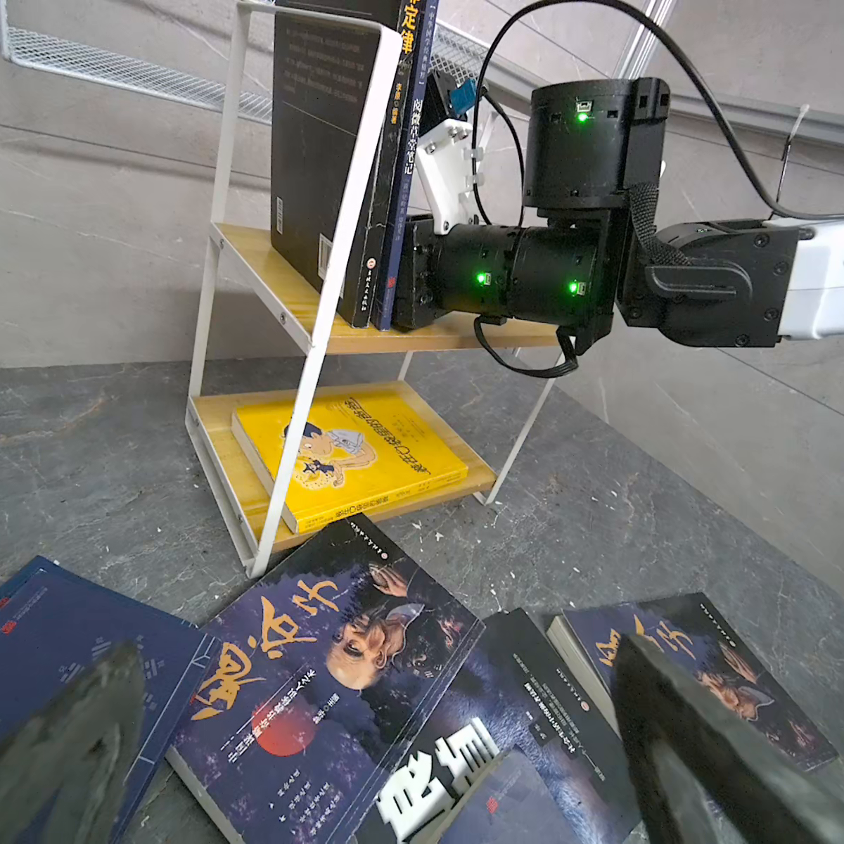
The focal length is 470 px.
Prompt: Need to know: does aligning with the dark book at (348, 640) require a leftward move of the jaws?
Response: Yes

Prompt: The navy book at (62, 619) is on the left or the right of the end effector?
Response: left

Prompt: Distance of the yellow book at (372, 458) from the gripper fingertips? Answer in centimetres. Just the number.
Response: 37.8

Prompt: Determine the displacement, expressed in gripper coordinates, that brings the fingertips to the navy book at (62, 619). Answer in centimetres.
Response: left by 19.7, down by 15.7, forward by 14.4

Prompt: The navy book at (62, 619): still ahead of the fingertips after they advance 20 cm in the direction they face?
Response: No

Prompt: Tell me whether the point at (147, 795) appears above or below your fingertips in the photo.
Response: Below

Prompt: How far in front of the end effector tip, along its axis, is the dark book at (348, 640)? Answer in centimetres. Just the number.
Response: 16.7

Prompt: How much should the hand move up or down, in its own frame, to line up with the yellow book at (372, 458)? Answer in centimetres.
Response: down by 17.1

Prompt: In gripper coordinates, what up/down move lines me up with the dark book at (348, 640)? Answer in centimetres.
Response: down by 20.5

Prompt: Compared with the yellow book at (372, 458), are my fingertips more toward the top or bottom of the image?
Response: Bottom

